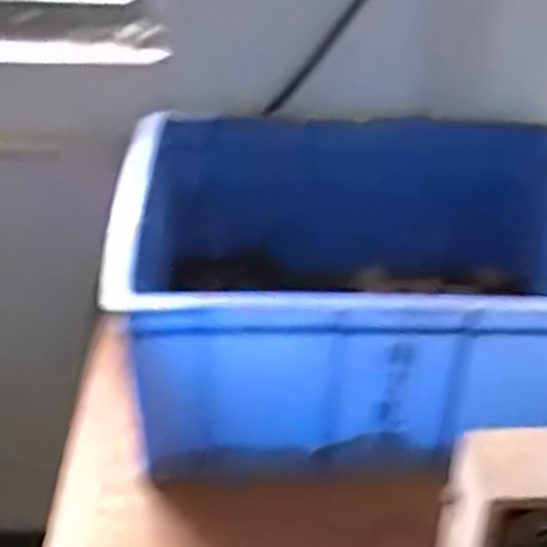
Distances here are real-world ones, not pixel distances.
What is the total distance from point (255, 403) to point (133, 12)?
55.8 cm

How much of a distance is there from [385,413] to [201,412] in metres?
0.183

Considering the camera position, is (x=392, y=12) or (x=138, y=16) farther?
(x=138, y=16)

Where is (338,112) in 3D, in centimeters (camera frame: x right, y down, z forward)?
(8.3, -20.3, 108.4)

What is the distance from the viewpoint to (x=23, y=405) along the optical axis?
5.016ft

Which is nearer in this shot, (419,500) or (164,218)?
(419,500)

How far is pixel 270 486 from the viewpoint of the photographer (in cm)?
84.1

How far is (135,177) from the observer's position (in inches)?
36.30

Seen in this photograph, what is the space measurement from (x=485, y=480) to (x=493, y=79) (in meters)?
0.628

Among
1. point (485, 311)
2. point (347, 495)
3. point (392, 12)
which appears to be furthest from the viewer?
point (392, 12)

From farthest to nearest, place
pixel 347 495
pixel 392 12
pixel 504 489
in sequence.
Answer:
1. pixel 392 12
2. pixel 347 495
3. pixel 504 489

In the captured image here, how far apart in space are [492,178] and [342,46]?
0.276 meters

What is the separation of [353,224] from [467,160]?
17.6 centimetres

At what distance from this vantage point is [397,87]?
42.06 inches

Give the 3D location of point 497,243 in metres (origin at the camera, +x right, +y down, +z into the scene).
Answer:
(0.314, -0.042, 1.170)

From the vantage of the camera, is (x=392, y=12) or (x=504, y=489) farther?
(x=392, y=12)

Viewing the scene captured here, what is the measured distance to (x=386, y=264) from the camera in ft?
3.899

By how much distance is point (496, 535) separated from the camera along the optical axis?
59.5cm

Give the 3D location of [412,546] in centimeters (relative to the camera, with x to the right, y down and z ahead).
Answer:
(13.4, 26.3, 79.1)

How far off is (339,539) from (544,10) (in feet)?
2.182

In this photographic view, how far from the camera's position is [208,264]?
3.678 feet

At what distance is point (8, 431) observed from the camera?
1521 mm

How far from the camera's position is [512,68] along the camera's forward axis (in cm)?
106.2
